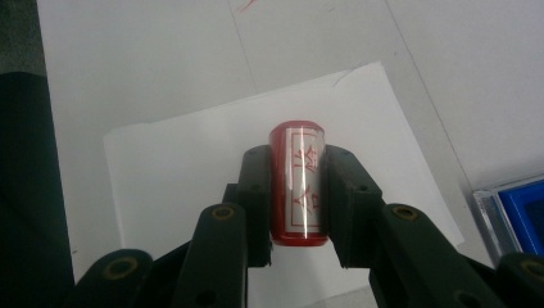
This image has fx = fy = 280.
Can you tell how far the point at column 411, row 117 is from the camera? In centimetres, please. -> approx. 15cm
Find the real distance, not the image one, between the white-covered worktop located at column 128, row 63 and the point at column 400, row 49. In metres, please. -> approx. 0.15m
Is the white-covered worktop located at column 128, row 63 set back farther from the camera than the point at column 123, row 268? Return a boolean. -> true
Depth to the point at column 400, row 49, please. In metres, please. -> approx. 0.16m
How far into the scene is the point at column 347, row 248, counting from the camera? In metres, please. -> approx. 0.08m
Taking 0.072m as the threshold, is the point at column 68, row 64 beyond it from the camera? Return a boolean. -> true
